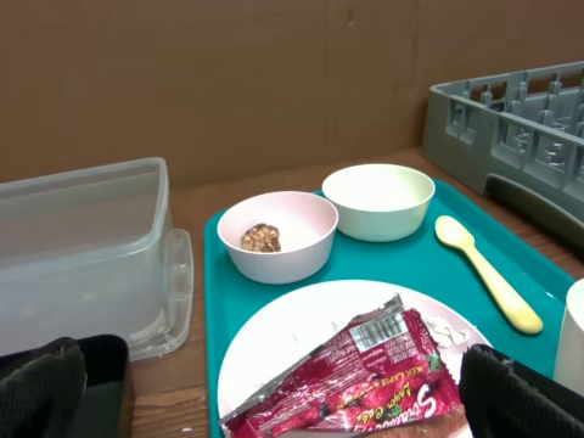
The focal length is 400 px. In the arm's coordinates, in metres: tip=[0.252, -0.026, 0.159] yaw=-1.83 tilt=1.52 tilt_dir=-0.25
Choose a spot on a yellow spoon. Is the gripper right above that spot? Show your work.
Yellow spoon: at (451, 232)
Spot straight below the gripper: below the image
Error right in the image ~ 0.164 m
Error up in the image ~ 0.271 m
Image right, in the arm's axes = (cos(yaw), sin(yaw)) = (cos(-1.83), sin(-1.83)) = (-0.256, -0.967)
Image up, in the arm's axes = (-sin(yaw), cos(yaw)) = (0.967, -0.256)
Move = error right * image right + error up * image up = 0.164 * (-0.256, -0.967) + 0.271 * (0.967, -0.256) = (0.220, -0.228) m
New position = tip + move = (0.252, -0.026) + (0.220, -0.228) = (0.472, -0.254) m
Distance to move = sqrt(0.220**2 + (-0.228)**2) = 0.317 m
Lined up (within 0.02 m)? 0.317 >= 0.02, so no
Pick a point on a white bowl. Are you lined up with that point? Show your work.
White bowl: at (378, 194)
Spot straight below the gripper: below the image
Error right in the image ~ 0.113 m
Error up in the image ~ 0.363 m
Image right, in the arm's axes = (cos(yaw), sin(yaw)) = (cos(-1.83), sin(-1.83)) = (-0.256, -0.967)
Image up, in the arm's axes = (-sin(yaw), cos(yaw)) = (0.967, -0.256)
Move = error right * image right + error up * image up = 0.113 * (-0.256, -0.967) + 0.363 * (0.967, -0.256) = (0.322, -0.202) m
New position = tip + move = (0.252, -0.026) + (0.322, -0.202) = (0.574, -0.228) m
Distance to move = sqrt(0.322**2 + (-0.202)**2) = 0.380 m
Lined up (within 0.02 m)? 0.380 >= 0.02, so no
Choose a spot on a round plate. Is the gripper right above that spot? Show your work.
Round plate: at (301, 320)
Spot straight below the gripper: below the image
Error right in the image ~ 0.007 m
Error up in the image ~ 0.164 m
Image right, in the arm's axes = (cos(yaw), sin(yaw)) = (cos(-1.83), sin(-1.83)) = (-0.256, -0.967)
Image up, in the arm's axes = (-sin(yaw), cos(yaw)) = (0.967, -0.256)
Move = error right * image right + error up * image up = 0.007 * (-0.256, -0.967) + 0.164 * (0.967, -0.256) = (0.157, -0.049) m
New position = tip + move = (0.252, -0.026) + (0.157, -0.049) = (0.409, -0.075) m
Distance to move = sqrt(0.157**2 + (-0.049)**2) = 0.164 m
Lined up (within 0.02 m)? 0.164 >= 0.02, so no
